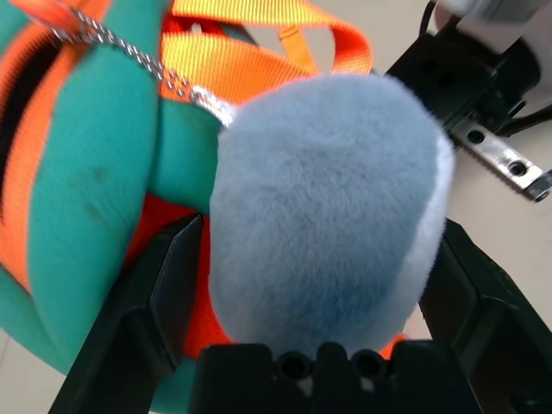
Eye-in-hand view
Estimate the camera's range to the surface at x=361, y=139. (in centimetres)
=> about 8.3 cm
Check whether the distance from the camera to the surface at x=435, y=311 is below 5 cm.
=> nope
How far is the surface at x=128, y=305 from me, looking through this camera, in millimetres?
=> about 77 mm
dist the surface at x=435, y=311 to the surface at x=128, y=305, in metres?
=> about 0.081 m
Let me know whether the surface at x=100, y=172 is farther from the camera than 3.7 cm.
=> yep
